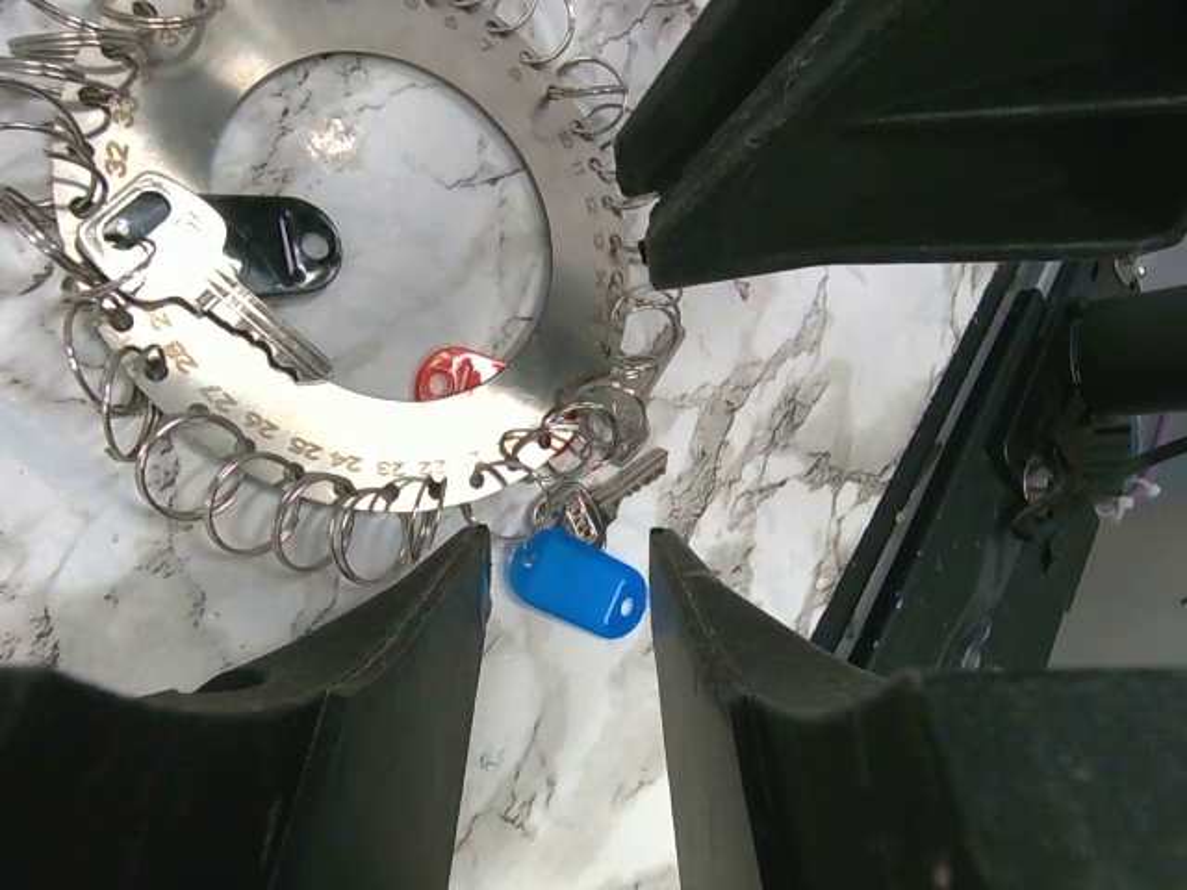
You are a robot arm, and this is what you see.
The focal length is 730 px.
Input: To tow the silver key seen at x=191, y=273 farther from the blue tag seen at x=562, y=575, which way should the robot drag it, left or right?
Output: left
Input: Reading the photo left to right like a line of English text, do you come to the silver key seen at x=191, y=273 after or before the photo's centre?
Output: before
